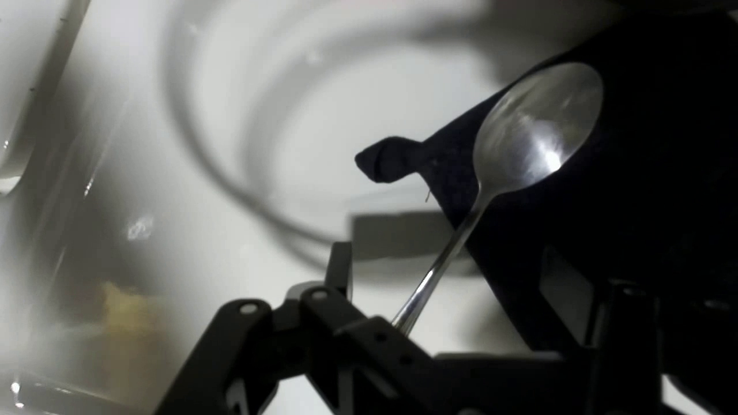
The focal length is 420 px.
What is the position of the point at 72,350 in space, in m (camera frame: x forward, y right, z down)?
(0.176, -0.124, 0.058)

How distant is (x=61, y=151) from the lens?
16.1 centimetres

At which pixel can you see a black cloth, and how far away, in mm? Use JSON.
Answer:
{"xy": [651, 116], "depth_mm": 178}

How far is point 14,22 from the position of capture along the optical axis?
15.4 centimetres

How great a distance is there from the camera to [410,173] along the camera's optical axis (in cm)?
17.7

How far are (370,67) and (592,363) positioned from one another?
0.12m

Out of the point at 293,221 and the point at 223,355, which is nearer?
the point at 223,355

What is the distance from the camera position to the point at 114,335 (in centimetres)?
17.7

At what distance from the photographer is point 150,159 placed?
164 millimetres

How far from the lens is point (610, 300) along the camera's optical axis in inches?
4.66

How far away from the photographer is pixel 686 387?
11.6cm

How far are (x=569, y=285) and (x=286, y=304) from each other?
93mm

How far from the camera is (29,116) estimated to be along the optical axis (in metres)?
0.16

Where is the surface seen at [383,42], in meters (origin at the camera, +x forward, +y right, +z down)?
(0.164, 0.004, -0.065)

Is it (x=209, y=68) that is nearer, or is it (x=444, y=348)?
(x=209, y=68)

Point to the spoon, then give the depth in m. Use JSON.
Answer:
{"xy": [535, 126], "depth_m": 0.154}

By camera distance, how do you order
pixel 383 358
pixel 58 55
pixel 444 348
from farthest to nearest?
1. pixel 444 348
2. pixel 58 55
3. pixel 383 358

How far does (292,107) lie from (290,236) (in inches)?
2.06

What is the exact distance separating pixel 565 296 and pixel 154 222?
0.16m
